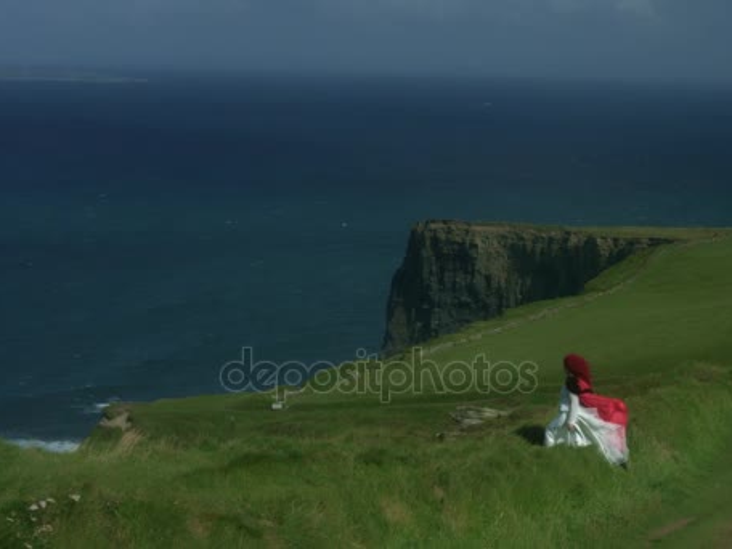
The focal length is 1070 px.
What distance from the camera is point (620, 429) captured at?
532 inches

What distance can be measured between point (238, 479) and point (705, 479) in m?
6.03

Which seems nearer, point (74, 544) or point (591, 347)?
point (74, 544)

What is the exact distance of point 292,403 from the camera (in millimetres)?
27806

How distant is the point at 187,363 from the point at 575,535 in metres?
68.5

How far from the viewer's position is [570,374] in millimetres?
13641

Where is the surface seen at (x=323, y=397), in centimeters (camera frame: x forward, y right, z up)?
(2836, -113, -325)

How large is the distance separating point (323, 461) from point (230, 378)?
6740 centimetres

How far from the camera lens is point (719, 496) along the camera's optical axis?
12863 millimetres

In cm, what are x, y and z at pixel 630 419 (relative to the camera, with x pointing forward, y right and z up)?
(1529, 379, -208)

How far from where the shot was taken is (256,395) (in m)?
31.7

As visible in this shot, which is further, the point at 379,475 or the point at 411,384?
the point at 411,384

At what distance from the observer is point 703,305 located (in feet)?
118

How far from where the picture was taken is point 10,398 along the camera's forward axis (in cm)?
6834

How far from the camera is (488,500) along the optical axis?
11657mm

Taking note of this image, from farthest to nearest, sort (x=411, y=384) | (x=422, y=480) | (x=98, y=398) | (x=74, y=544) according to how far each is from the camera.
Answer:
(x=98, y=398), (x=411, y=384), (x=422, y=480), (x=74, y=544)

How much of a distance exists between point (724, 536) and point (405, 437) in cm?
722

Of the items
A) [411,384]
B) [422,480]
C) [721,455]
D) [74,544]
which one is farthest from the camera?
[411,384]

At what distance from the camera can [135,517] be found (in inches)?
394

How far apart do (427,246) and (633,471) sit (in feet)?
214

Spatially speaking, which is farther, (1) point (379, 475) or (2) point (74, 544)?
(1) point (379, 475)

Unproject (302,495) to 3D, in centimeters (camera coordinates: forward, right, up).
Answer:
(1117, -66, -230)

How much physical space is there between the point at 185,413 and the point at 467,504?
55.2 ft
